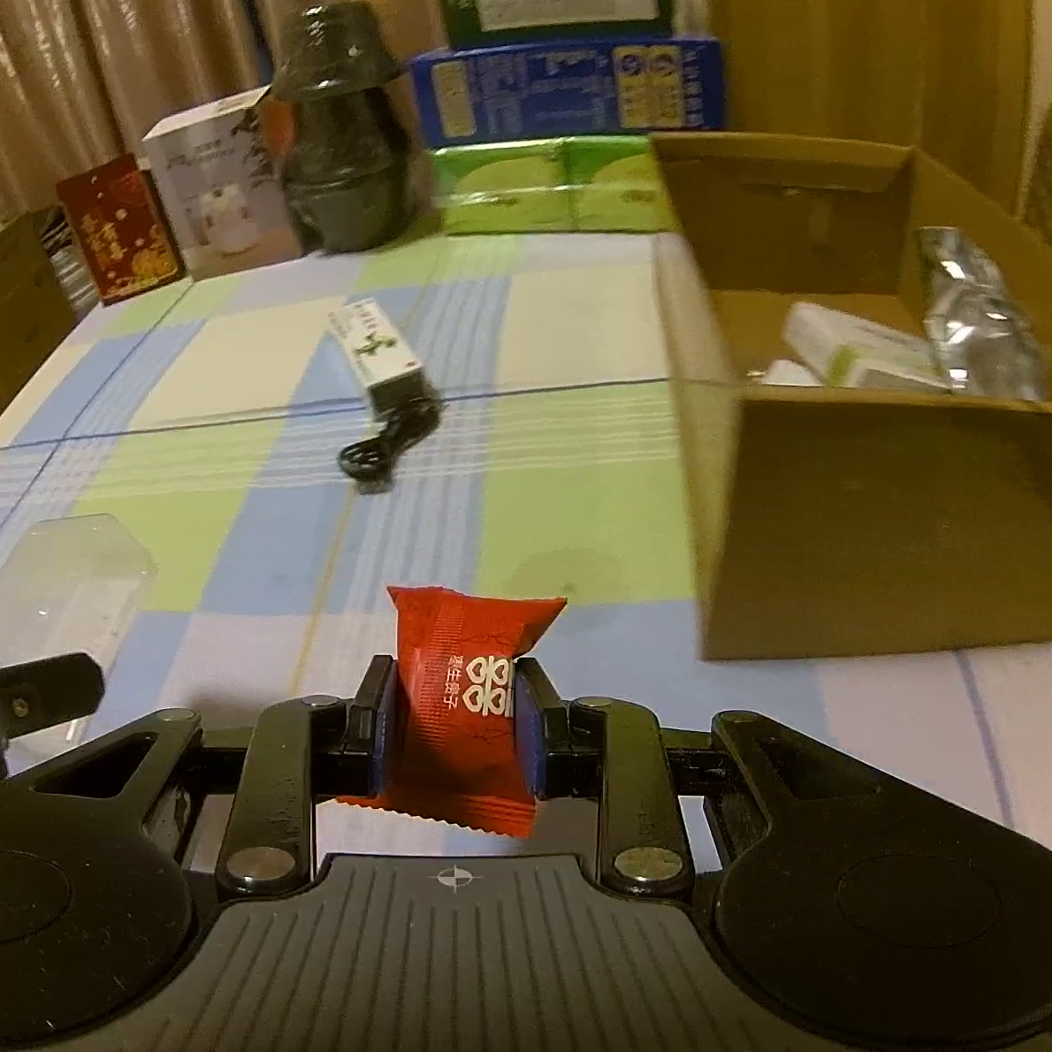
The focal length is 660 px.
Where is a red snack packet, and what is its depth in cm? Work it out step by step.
Position in the image: (457, 646)
Edges: (439, 819), (481, 597)
Size in the image = √((481 - 439)² + (819 - 597)²) = 226 px
Real size ≈ 4.9 cm
Distance from the camera = focal length · real size / size in the image = 660 · 4.9 / 226 = 14.3 cm
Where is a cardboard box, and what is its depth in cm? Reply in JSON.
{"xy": [850, 519], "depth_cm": 18.2}
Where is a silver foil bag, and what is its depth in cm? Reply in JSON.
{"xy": [987, 351], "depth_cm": 24.8}
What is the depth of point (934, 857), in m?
0.048
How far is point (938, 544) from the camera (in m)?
0.180
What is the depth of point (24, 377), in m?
1.135
